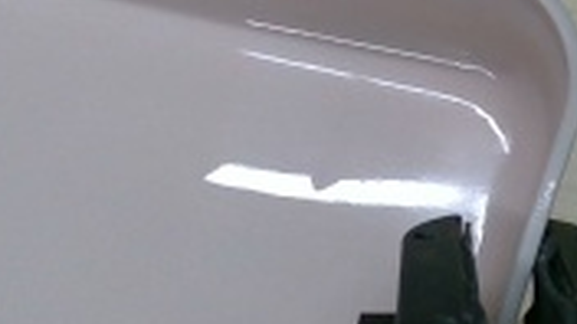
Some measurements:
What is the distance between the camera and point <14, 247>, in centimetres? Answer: Around 20.3cm.
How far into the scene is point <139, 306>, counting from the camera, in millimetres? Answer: Around 185mm.
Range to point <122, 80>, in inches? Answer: Around 8.2in.
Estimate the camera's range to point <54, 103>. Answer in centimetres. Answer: Around 21.3cm.
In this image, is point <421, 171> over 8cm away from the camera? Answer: Yep.
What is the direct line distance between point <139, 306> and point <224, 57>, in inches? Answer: Around 2.7in.
